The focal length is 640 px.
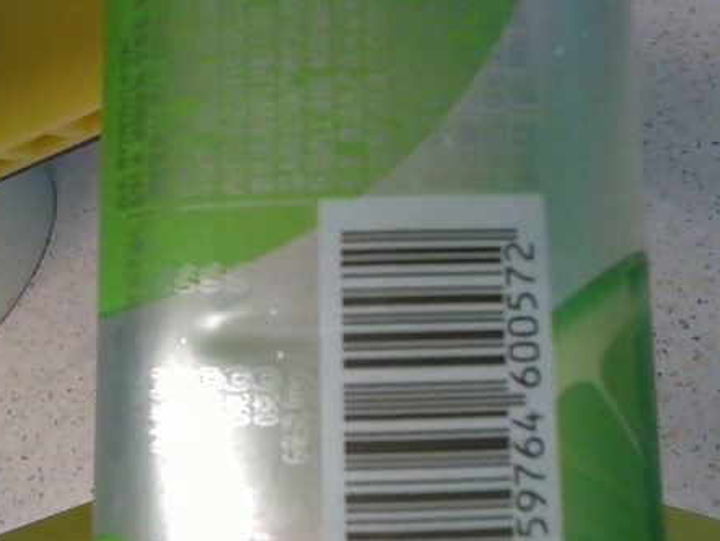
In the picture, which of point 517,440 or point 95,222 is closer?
point 517,440

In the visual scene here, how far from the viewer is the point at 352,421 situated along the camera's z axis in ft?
0.164

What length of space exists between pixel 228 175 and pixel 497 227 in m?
0.023

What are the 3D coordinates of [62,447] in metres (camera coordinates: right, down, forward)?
(-0.167, 0.100, 0.358)

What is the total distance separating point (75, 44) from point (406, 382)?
0.084 meters

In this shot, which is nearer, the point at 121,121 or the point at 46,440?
the point at 121,121

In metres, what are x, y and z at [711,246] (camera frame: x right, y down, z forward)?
(0.155, -0.010, 0.277)

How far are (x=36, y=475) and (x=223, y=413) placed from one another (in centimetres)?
36.4

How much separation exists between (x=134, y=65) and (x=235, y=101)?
0.011m

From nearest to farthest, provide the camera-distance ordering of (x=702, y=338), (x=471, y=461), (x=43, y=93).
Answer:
(x=471, y=461), (x=43, y=93), (x=702, y=338)

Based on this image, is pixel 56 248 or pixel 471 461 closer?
pixel 471 461

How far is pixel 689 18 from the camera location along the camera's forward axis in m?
0.346

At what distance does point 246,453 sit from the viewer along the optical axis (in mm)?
50

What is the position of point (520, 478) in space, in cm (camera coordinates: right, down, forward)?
(1.3, 1.6, 4.9)

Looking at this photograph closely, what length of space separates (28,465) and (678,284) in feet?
1.162

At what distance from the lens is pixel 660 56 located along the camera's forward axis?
0.341m

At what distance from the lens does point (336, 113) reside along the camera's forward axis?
5.4 cm

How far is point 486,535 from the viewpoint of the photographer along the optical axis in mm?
48

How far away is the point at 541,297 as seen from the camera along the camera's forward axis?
0.171 ft

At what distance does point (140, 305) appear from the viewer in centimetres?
5.3

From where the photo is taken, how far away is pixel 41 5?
101 mm

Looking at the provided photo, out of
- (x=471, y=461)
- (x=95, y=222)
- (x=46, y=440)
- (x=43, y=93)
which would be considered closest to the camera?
(x=471, y=461)
